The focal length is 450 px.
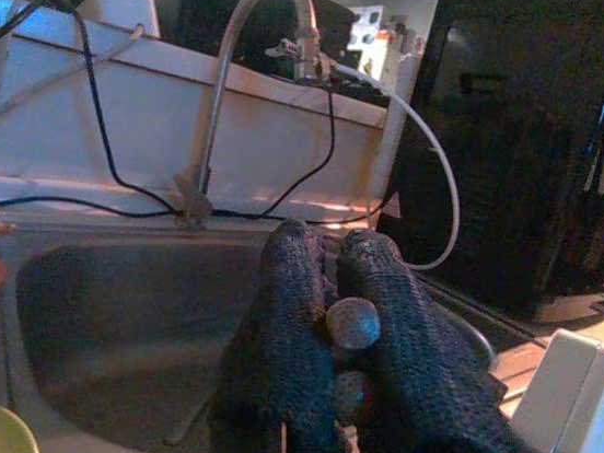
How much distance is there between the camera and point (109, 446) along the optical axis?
223 mm

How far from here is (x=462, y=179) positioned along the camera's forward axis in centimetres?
62.5

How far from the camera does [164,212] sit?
0.610 m

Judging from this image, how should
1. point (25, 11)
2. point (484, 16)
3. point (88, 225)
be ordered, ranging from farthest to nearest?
point (484, 16) → point (88, 225) → point (25, 11)

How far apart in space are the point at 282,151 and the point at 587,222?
0.437m

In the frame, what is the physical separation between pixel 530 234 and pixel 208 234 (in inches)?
16.23

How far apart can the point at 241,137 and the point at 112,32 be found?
23.0cm

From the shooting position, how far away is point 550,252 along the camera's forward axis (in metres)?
0.540

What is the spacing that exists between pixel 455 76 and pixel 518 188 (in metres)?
0.191

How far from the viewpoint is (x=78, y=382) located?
475mm

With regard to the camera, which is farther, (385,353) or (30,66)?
(30,66)

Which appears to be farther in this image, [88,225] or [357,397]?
[88,225]

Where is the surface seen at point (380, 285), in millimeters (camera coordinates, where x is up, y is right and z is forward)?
(-10, 13, 73)

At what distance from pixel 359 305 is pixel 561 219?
0.555m

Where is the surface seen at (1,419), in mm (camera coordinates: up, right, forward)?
(-89, -138, 200)

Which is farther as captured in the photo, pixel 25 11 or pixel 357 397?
pixel 25 11

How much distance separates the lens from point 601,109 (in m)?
0.498

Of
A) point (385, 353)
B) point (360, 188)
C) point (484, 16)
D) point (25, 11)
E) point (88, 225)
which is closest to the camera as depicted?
point (385, 353)

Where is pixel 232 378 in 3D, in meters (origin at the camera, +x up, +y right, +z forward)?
(-0.021, -0.010, 0.062)

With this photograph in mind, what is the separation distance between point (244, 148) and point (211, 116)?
0.110 meters

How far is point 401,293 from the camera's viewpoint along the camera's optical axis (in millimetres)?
70

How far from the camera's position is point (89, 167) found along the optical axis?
1.810 feet

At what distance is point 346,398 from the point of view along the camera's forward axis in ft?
0.207
